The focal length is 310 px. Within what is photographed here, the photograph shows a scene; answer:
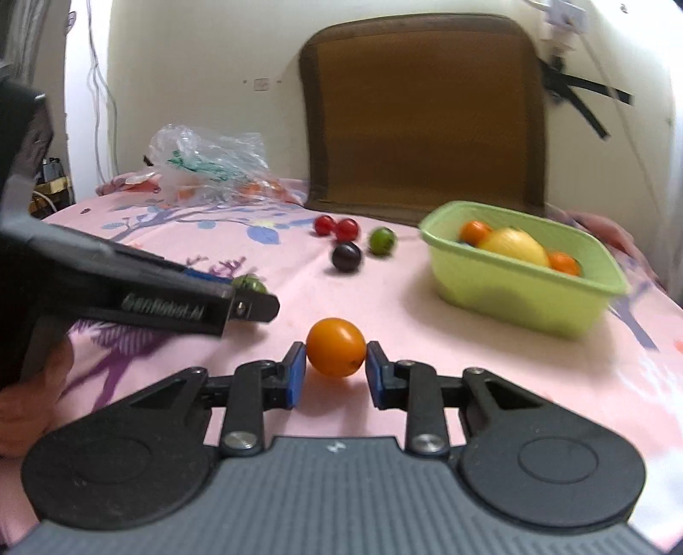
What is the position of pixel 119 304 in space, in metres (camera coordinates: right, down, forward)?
(-0.071, 0.010, 0.088)

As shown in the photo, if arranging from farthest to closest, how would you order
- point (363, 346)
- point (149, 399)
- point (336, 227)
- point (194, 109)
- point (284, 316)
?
1. point (194, 109)
2. point (336, 227)
3. point (284, 316)
4. point (363, 346)
5. point (149, 399)

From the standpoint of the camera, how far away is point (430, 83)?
0.39 m

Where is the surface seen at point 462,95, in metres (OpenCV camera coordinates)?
(0.187, -0.259, 0.384)

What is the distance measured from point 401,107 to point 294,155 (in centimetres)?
21.2

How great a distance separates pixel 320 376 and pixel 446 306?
118 millimetres

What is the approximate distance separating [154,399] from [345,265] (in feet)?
0.72

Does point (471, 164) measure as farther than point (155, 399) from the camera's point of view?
Yes

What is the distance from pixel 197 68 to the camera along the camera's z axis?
0.53 m

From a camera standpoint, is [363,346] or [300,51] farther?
[300,51]

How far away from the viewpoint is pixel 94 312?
0.271 feet

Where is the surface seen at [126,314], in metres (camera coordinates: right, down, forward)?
(-0.070, 0.014, 0.091)

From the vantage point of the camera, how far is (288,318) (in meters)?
0.22

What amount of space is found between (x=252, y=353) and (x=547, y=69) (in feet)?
1.73

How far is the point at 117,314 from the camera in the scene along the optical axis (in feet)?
0.29

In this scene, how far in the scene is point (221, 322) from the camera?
0.391 feet

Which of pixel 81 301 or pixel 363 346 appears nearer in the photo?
pixel 81 301

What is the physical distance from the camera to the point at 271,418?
14.6 cm

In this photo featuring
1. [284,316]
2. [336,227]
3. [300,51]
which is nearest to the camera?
[284,316]

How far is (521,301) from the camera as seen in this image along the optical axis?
19.5 cm

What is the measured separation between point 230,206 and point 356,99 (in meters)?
0.27

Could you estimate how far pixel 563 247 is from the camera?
28.5 cm
